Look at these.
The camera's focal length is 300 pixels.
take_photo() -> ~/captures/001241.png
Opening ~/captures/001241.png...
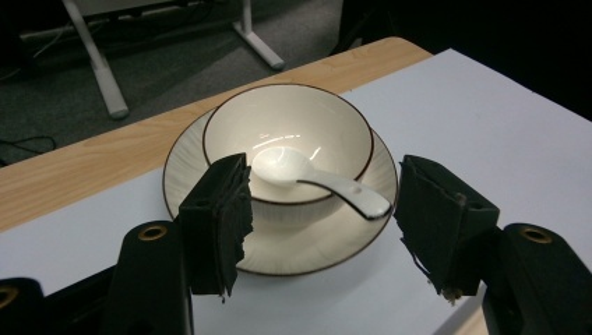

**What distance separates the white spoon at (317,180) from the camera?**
around 19 cm

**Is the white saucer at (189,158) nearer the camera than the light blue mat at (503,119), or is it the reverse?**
the white saucer

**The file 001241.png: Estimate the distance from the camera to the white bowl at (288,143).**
around 25 cm

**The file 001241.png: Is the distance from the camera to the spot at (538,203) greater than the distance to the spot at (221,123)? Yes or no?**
yes

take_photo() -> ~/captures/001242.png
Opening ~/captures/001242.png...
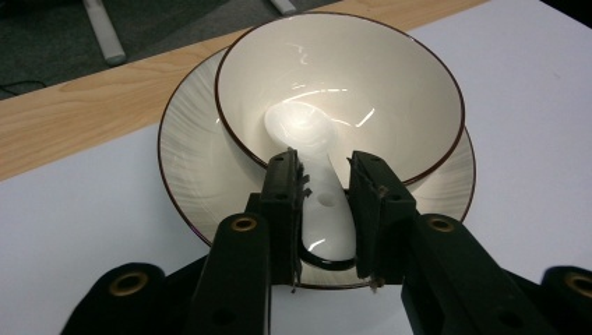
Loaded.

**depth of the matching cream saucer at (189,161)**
around 17 cm

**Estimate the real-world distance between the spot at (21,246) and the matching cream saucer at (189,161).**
around 10 cm

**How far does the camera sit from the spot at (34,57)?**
around 113 cm

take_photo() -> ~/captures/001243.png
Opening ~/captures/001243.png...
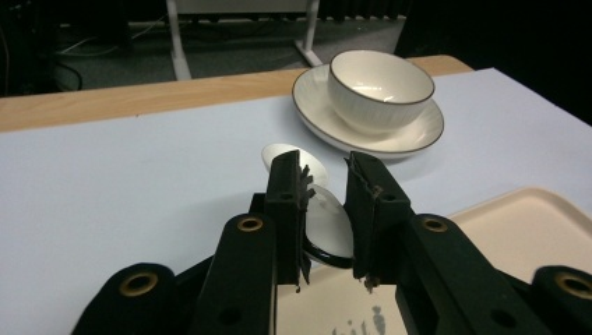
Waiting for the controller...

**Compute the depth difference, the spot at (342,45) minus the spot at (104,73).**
around 56 cm

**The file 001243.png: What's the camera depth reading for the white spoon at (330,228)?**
around 10 cm

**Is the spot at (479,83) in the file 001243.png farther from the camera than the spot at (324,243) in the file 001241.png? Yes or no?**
yes

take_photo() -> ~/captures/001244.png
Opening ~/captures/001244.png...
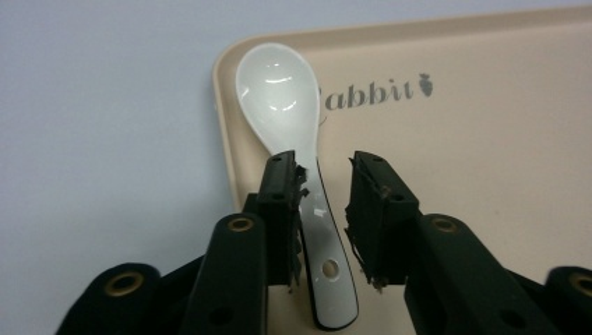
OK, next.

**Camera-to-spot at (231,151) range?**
around 14 cm

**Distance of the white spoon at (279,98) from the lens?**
around 16 cm

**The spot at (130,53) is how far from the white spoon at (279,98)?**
around 11 cm

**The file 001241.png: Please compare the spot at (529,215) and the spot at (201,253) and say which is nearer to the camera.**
the spot at (201,253)

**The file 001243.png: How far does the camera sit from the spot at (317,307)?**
around 21 cm

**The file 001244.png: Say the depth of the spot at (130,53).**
around 19 cm

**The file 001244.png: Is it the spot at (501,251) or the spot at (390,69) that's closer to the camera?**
the spot at (501,251)

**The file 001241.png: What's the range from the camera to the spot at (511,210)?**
around 26 cm

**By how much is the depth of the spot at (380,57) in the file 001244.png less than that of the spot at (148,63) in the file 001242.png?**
7 cm

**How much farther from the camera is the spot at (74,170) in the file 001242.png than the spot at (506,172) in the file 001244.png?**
3 cm

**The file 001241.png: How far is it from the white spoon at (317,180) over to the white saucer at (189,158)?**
around 12 cm

